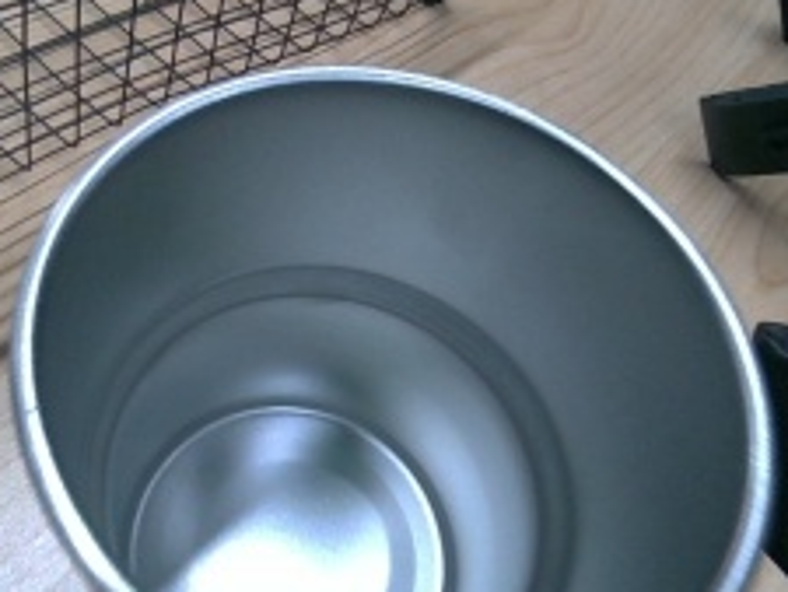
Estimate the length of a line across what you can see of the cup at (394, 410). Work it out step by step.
Real size ≈ 7.0 cm
Edge pixels: (13, 369), (772, 451)
Size in the image = sqrt((772 - 13)^2 + (451 - 369)^2) = 763 px
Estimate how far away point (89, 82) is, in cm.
20.5
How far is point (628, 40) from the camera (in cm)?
25.9
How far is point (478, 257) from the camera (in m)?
0.116
